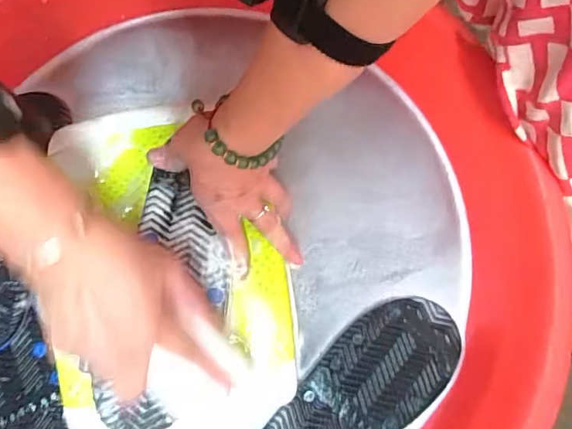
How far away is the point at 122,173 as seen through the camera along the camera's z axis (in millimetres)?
428

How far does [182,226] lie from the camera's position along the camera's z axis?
1.327 feet

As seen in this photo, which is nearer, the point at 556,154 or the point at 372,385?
the point at 556,154

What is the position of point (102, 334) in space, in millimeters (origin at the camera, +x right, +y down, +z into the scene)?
(-118, 75, 304)

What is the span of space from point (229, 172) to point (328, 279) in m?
0.21

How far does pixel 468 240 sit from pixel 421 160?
0.10 m

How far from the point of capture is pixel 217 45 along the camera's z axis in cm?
55.2

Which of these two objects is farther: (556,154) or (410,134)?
(410,134)

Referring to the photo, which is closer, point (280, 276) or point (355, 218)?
point (280, 276)

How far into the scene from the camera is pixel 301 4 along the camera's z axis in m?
0.24

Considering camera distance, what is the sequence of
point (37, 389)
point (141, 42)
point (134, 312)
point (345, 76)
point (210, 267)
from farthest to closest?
point (141, 42) → point (37, 389) → point (210, 267) → point (134, 312) → point (345, 76)

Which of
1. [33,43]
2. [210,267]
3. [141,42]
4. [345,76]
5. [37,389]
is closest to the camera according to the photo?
[345,76]

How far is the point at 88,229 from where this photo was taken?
0.29 meters

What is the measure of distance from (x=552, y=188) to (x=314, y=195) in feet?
0.76

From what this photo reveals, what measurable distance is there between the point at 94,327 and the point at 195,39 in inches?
14.95

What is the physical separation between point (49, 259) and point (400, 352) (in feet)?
1.12

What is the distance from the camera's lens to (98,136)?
427mm

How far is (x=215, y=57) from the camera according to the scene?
1.802 feet

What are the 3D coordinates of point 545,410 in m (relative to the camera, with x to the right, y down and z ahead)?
(0.209, 0.156, 0.414)

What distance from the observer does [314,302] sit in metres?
0.50

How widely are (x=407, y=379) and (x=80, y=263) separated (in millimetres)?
334

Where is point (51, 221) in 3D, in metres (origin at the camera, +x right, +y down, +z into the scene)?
(-0.142, 0.003, 0.278)

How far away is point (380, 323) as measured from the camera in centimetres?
49.1
